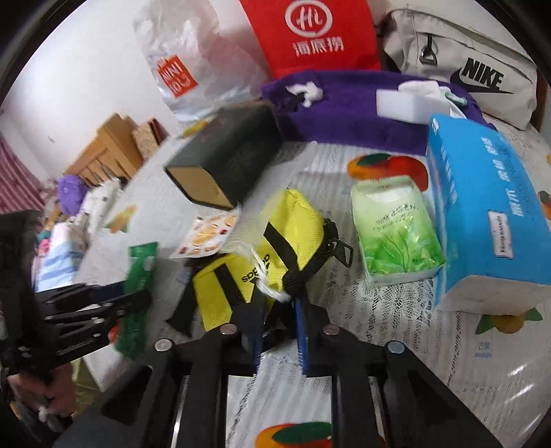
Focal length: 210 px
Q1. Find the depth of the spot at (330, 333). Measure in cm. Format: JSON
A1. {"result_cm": 8}

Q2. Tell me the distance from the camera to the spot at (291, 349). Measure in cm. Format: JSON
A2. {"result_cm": 12}

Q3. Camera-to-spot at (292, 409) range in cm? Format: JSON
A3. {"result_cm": 10}

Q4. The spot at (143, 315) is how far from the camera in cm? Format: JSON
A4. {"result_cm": 16}

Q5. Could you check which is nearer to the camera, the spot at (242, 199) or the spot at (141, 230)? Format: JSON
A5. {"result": "spot at (242, 199)"}

